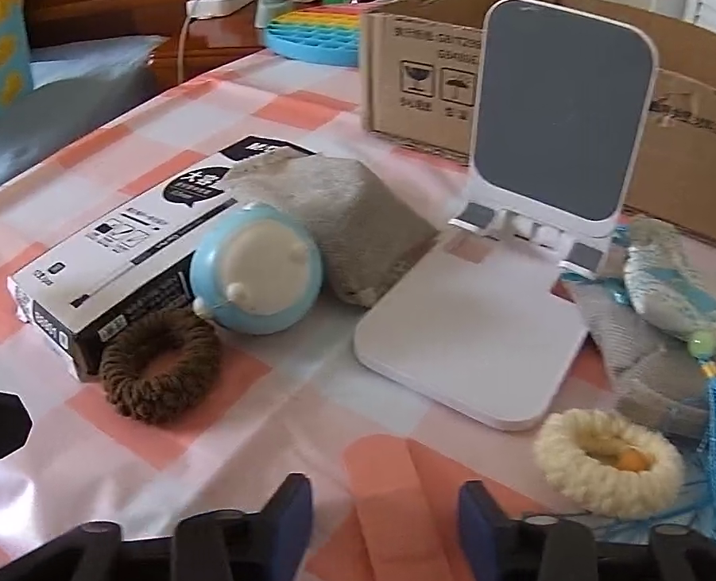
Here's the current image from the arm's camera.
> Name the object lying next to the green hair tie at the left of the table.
The hair tie on the left is brown, not green; a black and white box lies next to it.
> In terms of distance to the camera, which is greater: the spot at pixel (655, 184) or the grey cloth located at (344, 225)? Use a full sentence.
Between the spot at pixel (655, 184) and the grey cloth located at (344, 225), the more distant from the lens is the spot at pixel (655, 184).
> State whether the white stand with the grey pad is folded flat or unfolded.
Unfolded
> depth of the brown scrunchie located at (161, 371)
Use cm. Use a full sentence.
The brown scrunchie located at (161, 371) is at a depth of 19.9 centimetres.
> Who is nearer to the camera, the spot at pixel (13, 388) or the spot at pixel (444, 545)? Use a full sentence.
Of the two, the spot at pixel (13, 388) and the spot at pixel (444, 545), the one nearest the camera is the spot at pixel (444, 545).
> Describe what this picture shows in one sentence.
A robot gripper reaches over a table with a checked cloth that holds a phone or tablet stand, a printed box, fabric pouches, hair ties and a round blue and white object, with a cardboard box behind them.
